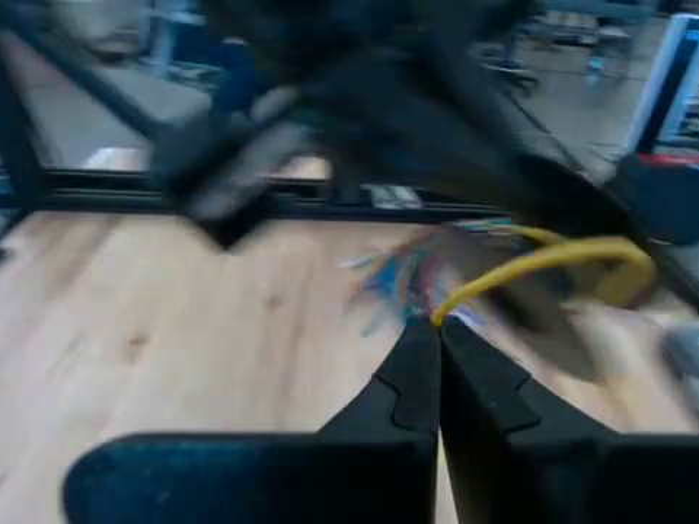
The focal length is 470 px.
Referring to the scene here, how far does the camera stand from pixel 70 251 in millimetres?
502

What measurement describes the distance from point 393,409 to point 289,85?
0.122 m

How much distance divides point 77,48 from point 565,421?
0.555m

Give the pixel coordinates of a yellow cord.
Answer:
(555, 262)

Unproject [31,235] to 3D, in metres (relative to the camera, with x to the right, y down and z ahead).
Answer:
(-0.329, -0.028, 0.520)

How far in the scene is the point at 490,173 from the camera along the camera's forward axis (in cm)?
14.1

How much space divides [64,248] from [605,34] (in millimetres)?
4529

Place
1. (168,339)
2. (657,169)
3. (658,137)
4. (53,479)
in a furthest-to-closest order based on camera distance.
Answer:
(658,137), (657,169), (168,339), (53,479)

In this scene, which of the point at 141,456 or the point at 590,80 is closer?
the point at 141,456

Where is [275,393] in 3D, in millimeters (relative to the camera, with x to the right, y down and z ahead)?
(-54, 99, 364)

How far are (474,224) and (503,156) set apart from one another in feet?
1.361

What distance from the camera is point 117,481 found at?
37 mm

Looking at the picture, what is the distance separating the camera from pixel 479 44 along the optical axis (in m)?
0.153

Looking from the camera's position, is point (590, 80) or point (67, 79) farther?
point (590, 80)

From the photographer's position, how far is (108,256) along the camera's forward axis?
0.495 m

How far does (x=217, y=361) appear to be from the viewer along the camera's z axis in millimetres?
388

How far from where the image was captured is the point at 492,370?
0.074m

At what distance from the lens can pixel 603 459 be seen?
0.119 ft
